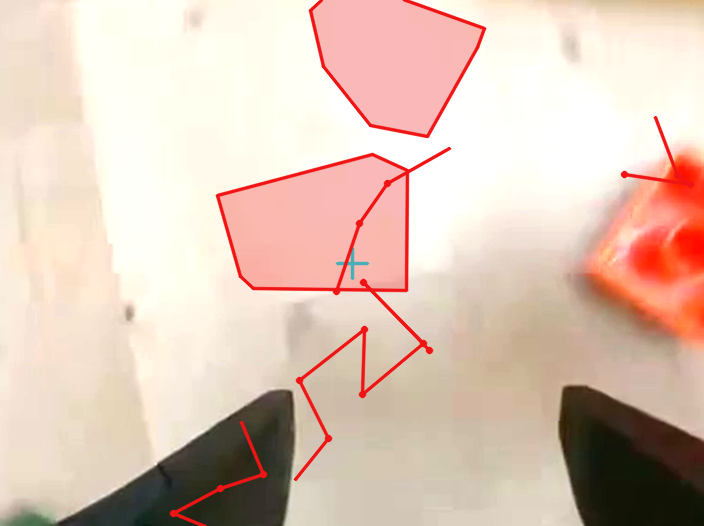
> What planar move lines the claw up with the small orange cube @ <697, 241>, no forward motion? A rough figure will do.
Right: 6 centimetres and up: 3 centimetres.
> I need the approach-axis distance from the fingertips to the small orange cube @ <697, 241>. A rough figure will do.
3 centimetres.
